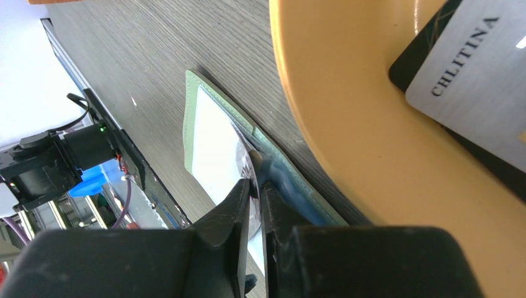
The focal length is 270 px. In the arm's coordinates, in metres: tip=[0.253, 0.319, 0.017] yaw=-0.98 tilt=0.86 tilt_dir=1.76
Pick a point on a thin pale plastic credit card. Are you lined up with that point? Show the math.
Thin pale plastic credit card: at (246, 162)
Where the gripper would land if it went straight down: (257, 182)
Gap right in the image ~ -0.006 m
Gap up in the image ~ 0.011 m
Image right, in the arm's axes = (cos(yaw), sin(yaw)) = (cos(-0.98), sin(-0.98)) = (0.557, -0.830)
Image up, in the arm's axes = (-sin(yaw), cos(yaw)) = (0.830, 0.557)
Move = gap right * image right + gap up * image up = -0.006 * (0.557, -0.830) + 0.011 * (0.830, 0.557) = (0.006, 0.011) m
Target = tip + move = (0.253, 0.319) + (0.006, 0.011) = (0.259, 0.330) m
Distance to move = sqrt(0.006**2 + 0.011**2) = 0.013 m
Lined up (within 0.02 m)? 0.013 < 0.02, so yes
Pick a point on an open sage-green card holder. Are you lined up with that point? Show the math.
Open sage-green card holder: at (190, 118)
Where the gripper would land if it went straight down: (257, 182)
Gap right in the image ~ -0.066 m
Gap up in the image ~ 0.017 m
Image right, in the arm's axes = (cos(yaw), sin(yaw)) = (cos(-0.98), sin(-0.98)) = (0.557, -0.830)
Image up, in the arm's axes = (-sin(yaw), cos(yaw)) = (0.830, 0.557)
Move = gap right * image right + gap up * image up = -0.066 * (0.557, -0.830) + 0.017 * (0.830, 0.557) = (-0.023, 0.064) m
Target = tip + move = (0.253, 0.319) + (-0.023, 0.064) = (0.230, 0.383) m
Distance to move = sqrt((-0.023)**2 + 0.064**2) = 0.068 m
Lined up (within 0.02 m)? 0.068 >= 0.02, so no
